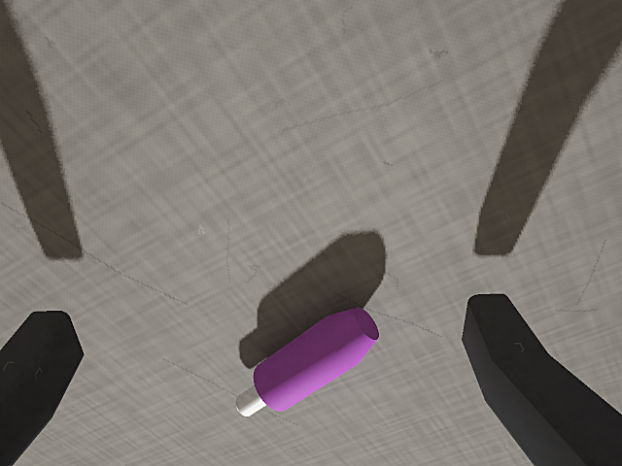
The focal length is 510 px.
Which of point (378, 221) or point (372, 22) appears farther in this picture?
point (378, 221)

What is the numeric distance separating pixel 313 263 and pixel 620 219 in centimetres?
6.2

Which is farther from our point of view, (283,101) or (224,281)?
(224,281)

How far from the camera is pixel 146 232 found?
4.05 inches

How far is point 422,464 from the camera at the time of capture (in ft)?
0.494

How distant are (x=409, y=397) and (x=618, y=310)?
5.4 cm

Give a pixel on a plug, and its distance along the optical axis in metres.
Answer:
(310, 361), 0.109 metres

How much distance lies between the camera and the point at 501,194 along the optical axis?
0.098m

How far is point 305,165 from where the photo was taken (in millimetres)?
94

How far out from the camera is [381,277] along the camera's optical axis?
0.110m

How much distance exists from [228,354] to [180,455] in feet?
0.152

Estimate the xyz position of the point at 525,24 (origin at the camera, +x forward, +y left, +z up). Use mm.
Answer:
(80, -34, 33)

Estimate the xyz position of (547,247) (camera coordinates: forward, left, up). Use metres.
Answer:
(0.105, -0.049, -0.003)

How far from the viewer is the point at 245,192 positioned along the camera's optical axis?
0.098 metres

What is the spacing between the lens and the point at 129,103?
0.088 metres

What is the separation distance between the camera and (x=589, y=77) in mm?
85

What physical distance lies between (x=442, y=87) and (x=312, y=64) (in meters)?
0.022
